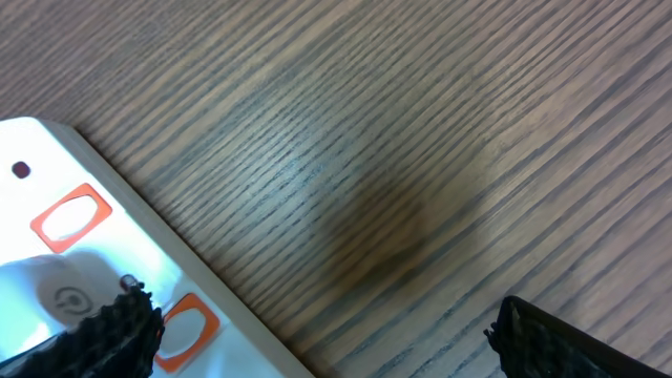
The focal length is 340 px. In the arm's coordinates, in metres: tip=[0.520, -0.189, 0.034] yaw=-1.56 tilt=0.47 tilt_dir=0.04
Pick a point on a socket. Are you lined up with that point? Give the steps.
Socket: at (63, 268)
Spot straight below the gripper: (334, 281)
Offset right in the picture ≈ -0.077 m
Offset up in the picture ≈ 0.012 m
Picture right, in the arm's axes = (cos(yaw), sin(yaw)) = (cos(-1.56), sin(-1.56)) = (0.011, -1.000)
Picture up, in the arm's axes = (-sin(yaw), cos(yaw)) = (1.000, 0.011)
Move = offset right × picture right + offset up × picture up = -0.077 × (0.011, -1.000) + 0.012 × (1.000, 0.011) = (0.011, 0.077) m
New position = tip + move = (0.520, -0.189) + (0.011, 0.077) = (0.531, -0.112) m
Length of the move = √(0.011² + 0.077²) = 0.078 m
Lined up (within 0.02 m)? 0.078 ≥ 0.02, so no
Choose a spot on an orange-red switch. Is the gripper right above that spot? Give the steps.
Orange-red switch: at (185, 321)
Spot straight below the gripper: (334, 281)
Offset right in the picture ≈ -0.049 m
Offset up in the picture ≈ -0.008 m
Picture right, in the arm's axes = (cos(yaw), sin(yaw)) = (cos(-1.56), sin(-1.56)) = (0.011, -1.000)
Picture up, in the arm's axes = (-sin(yaw), cos(yaw)) = (1.000, 0.011)
Move = offset right × picture right + offset up × picture up = -0.049 × (0.011, -1.000) + (-0.008) × (1.000, 0.011) = (-0.009, 0.049) m
New position = tip + move = (0.520, -0.189) + (-0.009, 0.049) = (0.511, -0.140) m
Length of the move = √((-0.009)² + 0.049²) = 0.050 m
Lined up (within 0.02 m)? 0.050 ≥ 0.02, so no
